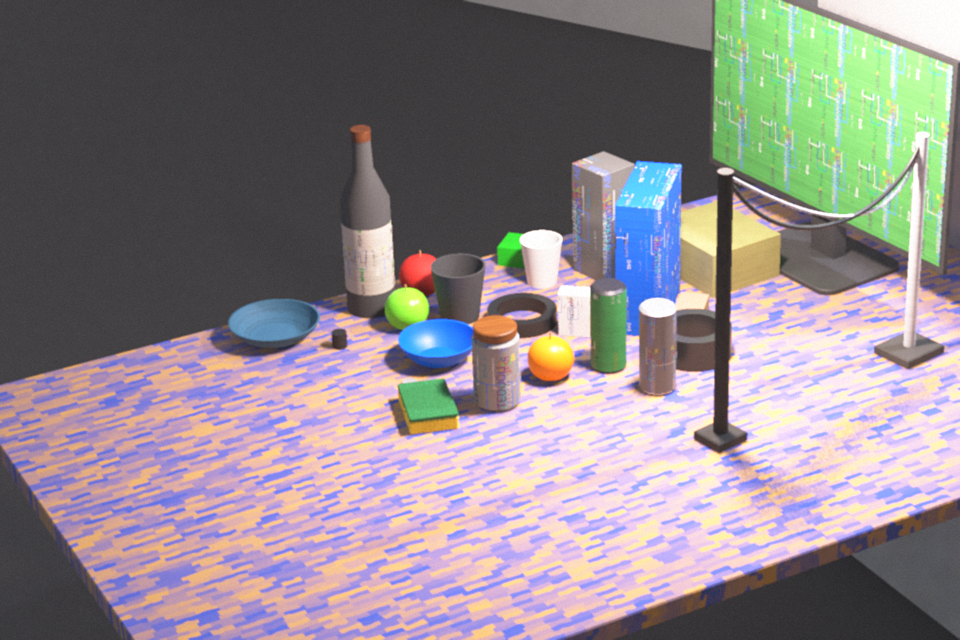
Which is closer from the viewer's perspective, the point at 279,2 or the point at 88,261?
the point at 88,261

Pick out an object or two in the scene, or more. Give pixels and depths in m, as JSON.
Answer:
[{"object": "can", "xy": [608, 325], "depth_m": 3.119}, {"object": "bowl", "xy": [274, 322], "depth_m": 3.331}]

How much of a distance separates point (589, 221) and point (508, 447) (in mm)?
547

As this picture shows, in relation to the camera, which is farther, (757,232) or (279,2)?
(279,2)

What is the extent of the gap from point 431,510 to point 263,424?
34.2 centimetres

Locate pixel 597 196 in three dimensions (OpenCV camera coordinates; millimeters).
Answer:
(183, -192, 3360)

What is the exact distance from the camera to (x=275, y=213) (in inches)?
214.94

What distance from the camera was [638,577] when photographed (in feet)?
8.824

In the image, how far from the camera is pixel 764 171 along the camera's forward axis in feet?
11.542

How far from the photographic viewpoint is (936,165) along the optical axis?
124.88 inches

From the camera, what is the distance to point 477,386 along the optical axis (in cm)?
306.1

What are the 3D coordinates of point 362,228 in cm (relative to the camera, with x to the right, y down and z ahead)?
(-17.8, -13.9, 327.3)

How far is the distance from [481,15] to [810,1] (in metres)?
1.119

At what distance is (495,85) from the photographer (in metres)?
6.200

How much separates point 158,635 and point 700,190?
3116 mm

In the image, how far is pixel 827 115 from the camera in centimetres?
334.6

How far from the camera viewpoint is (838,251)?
3.449 metres

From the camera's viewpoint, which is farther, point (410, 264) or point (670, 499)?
point (410, 264)
